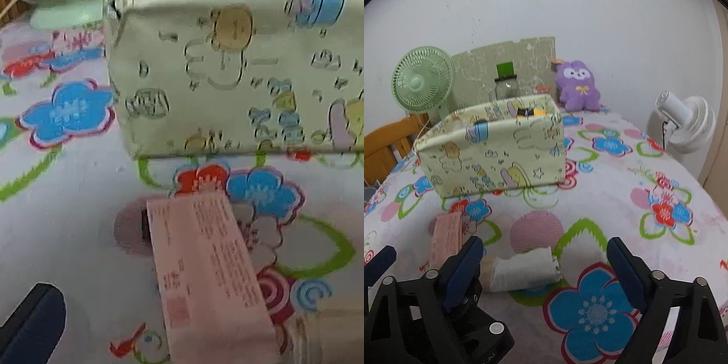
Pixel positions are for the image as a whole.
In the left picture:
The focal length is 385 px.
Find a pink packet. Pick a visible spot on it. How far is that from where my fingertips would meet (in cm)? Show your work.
Where the fingertips would meet: pixel (219, 277), depth ≈ 13.1 cm
Pink packet: pixel (210, 285), depth ≈ 14.5 cm
Ahead = object depth − fingertip depth = 14.5 − 13.1 = 1.4 cm
Right of the fingertips ≈ -0.4 cm
Down from the fingertips ≈ 0.7 cm
Total distance = √(ahead² + right² + down²) = √(1.4² + (-0.4)² + 0.7²) = 1.6 cm
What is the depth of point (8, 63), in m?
0.37
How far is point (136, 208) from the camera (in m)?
0.19
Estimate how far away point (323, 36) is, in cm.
17.3
